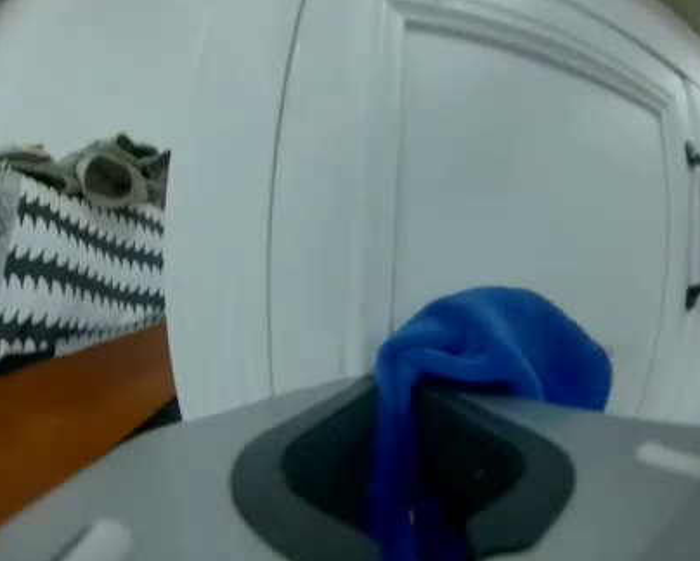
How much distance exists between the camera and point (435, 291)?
11.3 centimetres

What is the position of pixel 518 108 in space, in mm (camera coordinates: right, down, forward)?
(83, -86, 97)

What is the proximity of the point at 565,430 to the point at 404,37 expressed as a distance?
0.551 ft

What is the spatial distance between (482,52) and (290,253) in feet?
0.45

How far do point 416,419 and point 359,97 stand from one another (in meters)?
0.14

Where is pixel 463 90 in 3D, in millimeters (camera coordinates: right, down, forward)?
(52, -90, 97)

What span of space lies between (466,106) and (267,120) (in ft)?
0.30

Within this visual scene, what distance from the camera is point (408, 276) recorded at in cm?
11.2

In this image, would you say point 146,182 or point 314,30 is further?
point 146,182

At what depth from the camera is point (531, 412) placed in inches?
2.59

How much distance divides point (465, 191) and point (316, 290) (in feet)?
0.26

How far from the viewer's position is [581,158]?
0.10m

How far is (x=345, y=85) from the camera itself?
97 millimetres

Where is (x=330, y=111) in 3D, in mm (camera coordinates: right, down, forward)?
(-10, -73, 100)

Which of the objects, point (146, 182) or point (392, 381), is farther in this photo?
point (146, 182)

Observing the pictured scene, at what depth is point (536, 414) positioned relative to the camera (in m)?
0.06

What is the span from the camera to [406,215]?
108 mm

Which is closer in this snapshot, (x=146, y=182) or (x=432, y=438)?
(x=432, y=438)

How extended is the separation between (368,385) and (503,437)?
56 millimetres

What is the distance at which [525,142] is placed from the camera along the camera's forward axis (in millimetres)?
100

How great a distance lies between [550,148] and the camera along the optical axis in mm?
100
